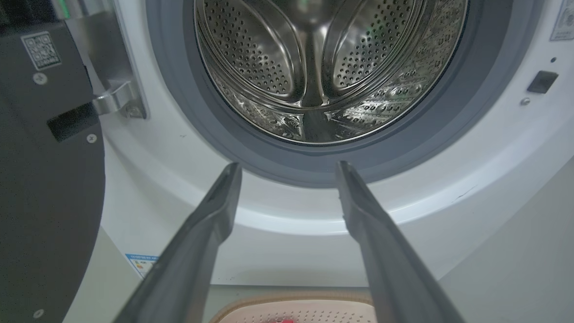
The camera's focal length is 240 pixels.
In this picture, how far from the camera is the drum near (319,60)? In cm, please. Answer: I'd estimate 58 cm.
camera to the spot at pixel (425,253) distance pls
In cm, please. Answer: It's 41 cm away.
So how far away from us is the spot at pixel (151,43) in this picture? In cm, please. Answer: Around 21 cm.
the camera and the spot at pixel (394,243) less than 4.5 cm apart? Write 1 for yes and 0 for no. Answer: 0
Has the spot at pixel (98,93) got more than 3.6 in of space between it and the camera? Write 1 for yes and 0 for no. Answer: 1
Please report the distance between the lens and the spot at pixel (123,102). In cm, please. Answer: The camera is 22 cm from the spot at pixel (123,102).
